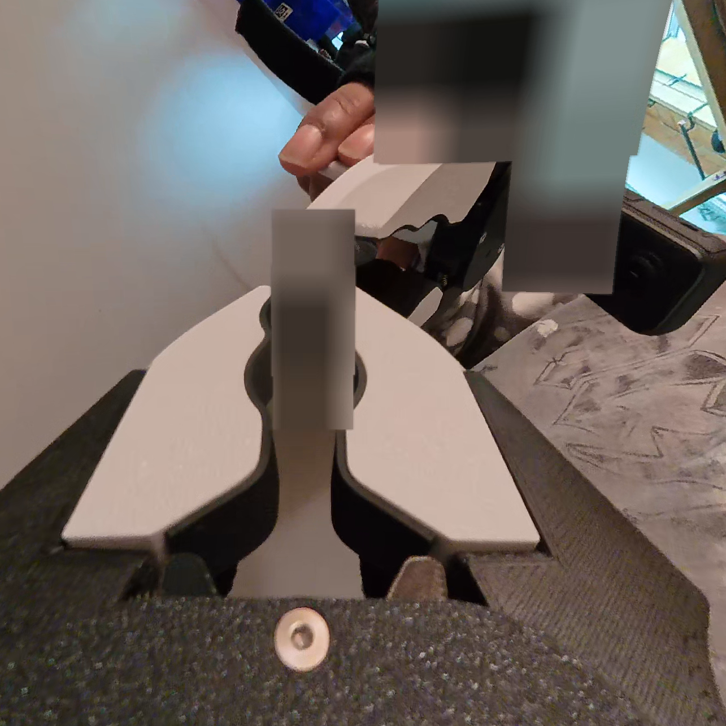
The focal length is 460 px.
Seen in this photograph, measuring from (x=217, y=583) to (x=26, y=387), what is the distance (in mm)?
108

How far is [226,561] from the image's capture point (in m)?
0.075

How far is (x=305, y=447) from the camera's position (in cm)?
27.8

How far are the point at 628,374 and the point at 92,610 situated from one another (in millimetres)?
338

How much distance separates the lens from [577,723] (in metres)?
0.050

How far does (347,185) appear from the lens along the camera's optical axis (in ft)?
0.405

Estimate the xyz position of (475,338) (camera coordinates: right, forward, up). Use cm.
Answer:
(10.1, 45.0, 2.8)

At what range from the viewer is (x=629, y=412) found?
0.307 metres

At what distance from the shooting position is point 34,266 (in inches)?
7.03

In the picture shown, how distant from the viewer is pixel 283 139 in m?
0.509

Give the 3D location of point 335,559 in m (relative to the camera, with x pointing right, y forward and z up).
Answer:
(-0.018, 0.257, -0.104)

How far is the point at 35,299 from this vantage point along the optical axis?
173mm

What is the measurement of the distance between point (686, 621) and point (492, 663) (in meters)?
0.028

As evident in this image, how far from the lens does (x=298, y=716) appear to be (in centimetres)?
4.6

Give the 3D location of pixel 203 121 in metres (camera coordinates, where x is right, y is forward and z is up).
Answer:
(-0.144, 0.370, 0.216)
